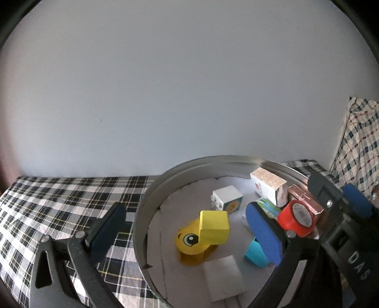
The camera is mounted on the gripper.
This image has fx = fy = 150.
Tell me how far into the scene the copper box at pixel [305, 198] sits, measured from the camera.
About 6.1 inches.

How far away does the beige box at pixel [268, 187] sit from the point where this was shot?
About 7.6 inches.

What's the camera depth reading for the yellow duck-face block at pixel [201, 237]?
About 5.0 inches.

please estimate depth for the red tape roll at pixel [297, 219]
About 4.9 inches.

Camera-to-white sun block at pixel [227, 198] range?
About 7.9 inches.

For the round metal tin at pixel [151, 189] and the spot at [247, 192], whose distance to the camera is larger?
The spot at [247, 192].

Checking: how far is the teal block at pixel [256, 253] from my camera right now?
About 4.6 inches.

